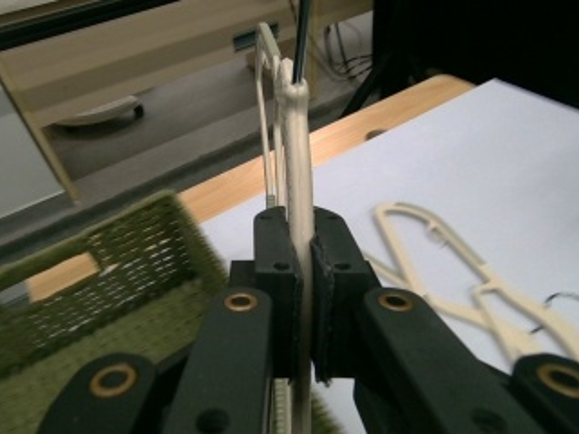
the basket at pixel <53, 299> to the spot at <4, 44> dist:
78.1 cm
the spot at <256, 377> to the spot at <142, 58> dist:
150.3 cm
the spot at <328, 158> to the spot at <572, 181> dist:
31.2 cm
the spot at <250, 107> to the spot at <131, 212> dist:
162.3 cm
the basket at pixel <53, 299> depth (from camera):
34.2 cm
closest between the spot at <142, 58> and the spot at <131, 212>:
the spot at <131, 212>
